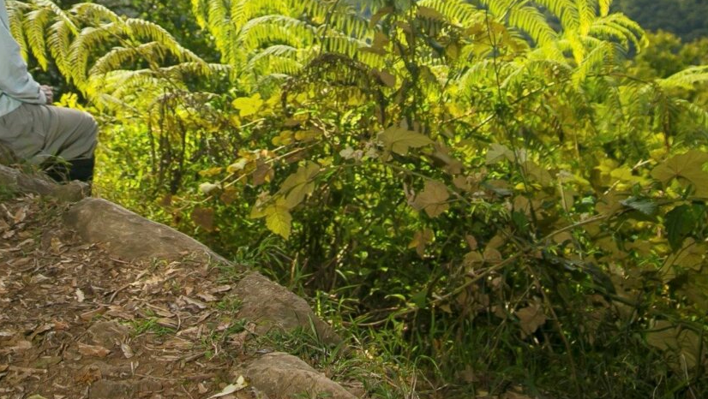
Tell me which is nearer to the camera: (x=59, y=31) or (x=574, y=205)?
(x=574, y=205)

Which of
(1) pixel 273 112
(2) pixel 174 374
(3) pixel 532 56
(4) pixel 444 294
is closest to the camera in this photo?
(2) pixel 174 374

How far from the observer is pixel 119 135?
4.62 meters

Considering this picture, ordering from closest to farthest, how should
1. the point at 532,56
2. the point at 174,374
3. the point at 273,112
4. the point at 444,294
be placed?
the point at 174,374, the point at 444,294, the point at 273,112, the point at 532,56

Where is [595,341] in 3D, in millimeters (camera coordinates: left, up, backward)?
(-867, -510, -3055)

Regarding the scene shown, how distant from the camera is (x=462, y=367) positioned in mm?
2949

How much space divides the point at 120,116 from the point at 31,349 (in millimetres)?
2184

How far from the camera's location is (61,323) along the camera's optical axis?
8.21 ft

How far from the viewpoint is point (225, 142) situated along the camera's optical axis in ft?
13.3

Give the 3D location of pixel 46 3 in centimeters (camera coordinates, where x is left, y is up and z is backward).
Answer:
(170, 108, -439)

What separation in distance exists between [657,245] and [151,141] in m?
2.52

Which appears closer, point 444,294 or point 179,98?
point 444,294

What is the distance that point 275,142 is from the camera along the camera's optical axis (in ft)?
11.6

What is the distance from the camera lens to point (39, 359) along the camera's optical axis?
2.32m

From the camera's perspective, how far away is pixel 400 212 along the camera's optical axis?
11.6ft

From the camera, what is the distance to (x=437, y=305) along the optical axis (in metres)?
3.14

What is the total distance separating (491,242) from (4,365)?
160cm

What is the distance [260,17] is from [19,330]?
2.45 m

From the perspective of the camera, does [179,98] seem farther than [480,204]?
Yes

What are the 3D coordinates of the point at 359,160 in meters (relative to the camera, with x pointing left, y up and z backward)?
(-0.02, 0.14, -3.02)

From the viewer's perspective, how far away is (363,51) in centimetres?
405

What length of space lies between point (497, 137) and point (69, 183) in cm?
197

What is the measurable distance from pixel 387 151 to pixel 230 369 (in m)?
0.99
